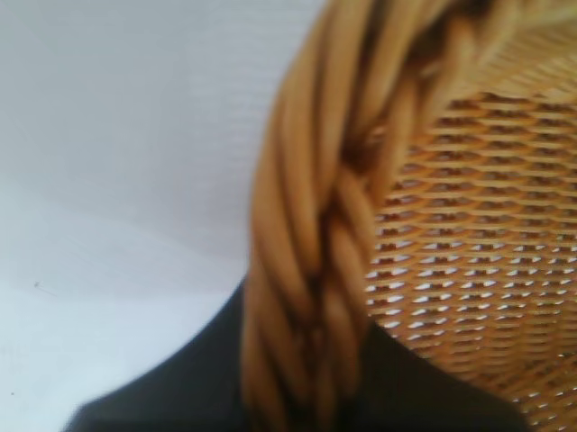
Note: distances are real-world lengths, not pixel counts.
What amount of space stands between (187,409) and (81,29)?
15.1cm

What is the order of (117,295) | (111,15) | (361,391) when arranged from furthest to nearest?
(117,295) → (111,15) → (361,391)

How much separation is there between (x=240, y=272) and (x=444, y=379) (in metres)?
0.153

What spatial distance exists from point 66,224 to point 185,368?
13.6 centimetres

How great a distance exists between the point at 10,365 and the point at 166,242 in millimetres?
86

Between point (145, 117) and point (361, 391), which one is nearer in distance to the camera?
point (361, 391)

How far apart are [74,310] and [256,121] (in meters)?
0.112

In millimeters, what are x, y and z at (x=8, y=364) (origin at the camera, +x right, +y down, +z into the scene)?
(-123, 70, 200)

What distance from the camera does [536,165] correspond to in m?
0.177

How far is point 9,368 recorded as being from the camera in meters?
0.201

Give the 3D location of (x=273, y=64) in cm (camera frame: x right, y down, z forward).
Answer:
(-0.8, -5.5, 18.5)

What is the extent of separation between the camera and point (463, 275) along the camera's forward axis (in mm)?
189

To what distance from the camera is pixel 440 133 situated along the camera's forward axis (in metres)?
0.165

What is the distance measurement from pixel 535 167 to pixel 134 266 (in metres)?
0.166

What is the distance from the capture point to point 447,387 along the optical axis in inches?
2.51

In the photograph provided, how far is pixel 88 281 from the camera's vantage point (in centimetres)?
19.6

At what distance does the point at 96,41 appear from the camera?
166mm

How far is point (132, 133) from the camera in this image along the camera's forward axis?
0.590 feet

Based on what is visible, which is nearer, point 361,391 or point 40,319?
point 361,391

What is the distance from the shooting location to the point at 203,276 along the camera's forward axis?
0.209m

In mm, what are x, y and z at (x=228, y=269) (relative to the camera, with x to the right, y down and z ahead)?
(-30, 30, 211)

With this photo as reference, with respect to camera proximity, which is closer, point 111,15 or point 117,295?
point 111,15

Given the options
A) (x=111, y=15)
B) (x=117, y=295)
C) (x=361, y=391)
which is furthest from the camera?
(x=117, y=295)
